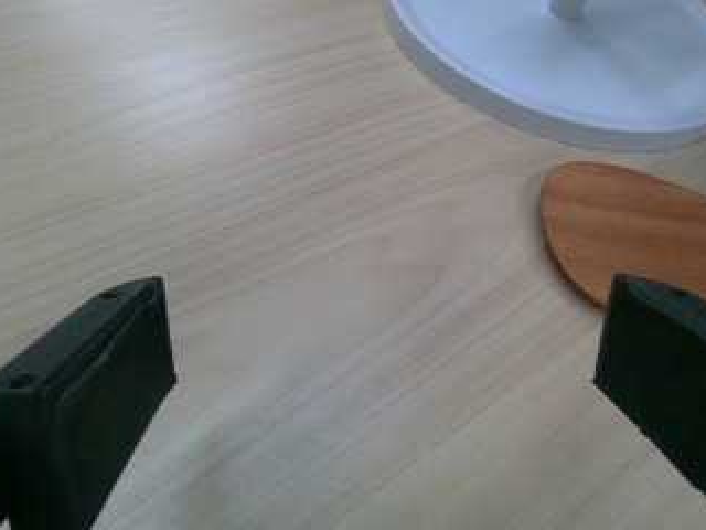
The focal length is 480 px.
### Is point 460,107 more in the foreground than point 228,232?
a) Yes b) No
b

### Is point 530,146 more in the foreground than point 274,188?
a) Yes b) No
b

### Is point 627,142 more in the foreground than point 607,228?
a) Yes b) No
b

